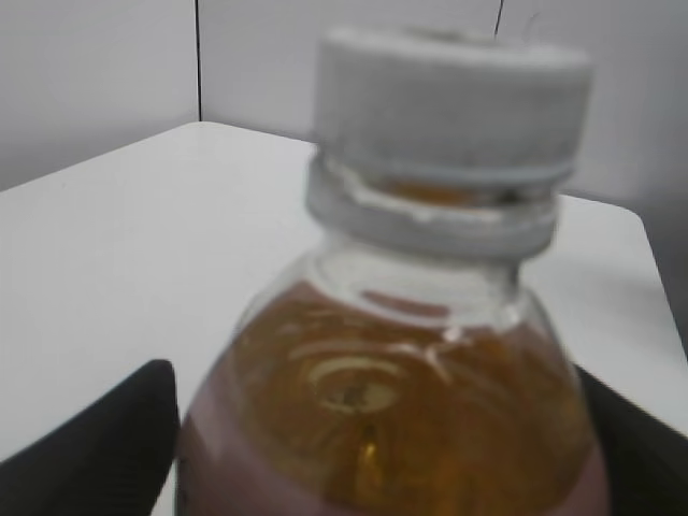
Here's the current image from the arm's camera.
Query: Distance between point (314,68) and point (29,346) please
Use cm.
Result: about 48.8 centimetres
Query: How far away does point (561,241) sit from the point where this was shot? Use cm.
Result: about 51.2 centimetres
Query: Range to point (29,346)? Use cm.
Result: about 30.8 centimetres
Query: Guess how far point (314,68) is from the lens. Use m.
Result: about 0.680 metres
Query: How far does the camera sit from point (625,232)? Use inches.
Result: about 21.5 inches
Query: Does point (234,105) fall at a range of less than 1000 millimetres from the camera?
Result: yes
